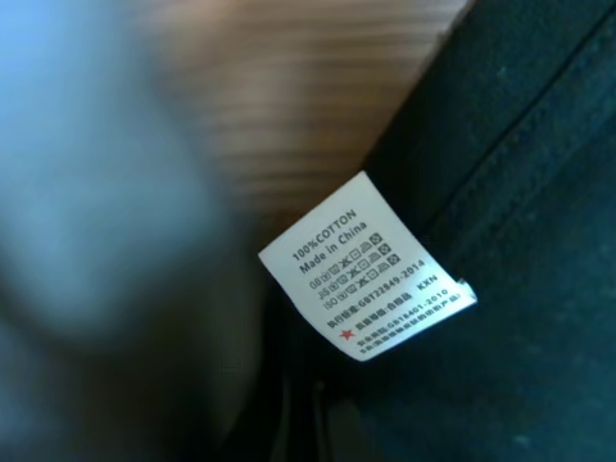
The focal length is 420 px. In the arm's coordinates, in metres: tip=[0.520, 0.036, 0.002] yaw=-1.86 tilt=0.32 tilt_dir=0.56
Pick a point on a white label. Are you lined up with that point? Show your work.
White label: at (371, 290)
Spot straight below the gripper: (305, 365)
Gap right in the image ≈ 0.015 m
Gap up in the image ≈ 0.022 m
Image right, in the arm's axes = (cos(yaw), sin(yaw)) = (cos(-1.86), sin(-1.86)) = (-0.285, -0.958)
Image up, in the arm's axes = (-sin(yaw), cos(yaw)) = (0.958, -0.285)
Move = gap right × image right + gap up × image up = 0.015 × (-0.285, -0.958) + 0.022 × (0.958, -0.285) = (0.017, -0.021) m
New position = tip + move = (0.520, 0.036) + (0.017, -0.021) = (0.537, 0.015) m
Distance to move = √(0.017² + (-0.021)²) = 0.027 m
Lined up (within 0.02 m)? 0.027 ≥ 0.02, so no
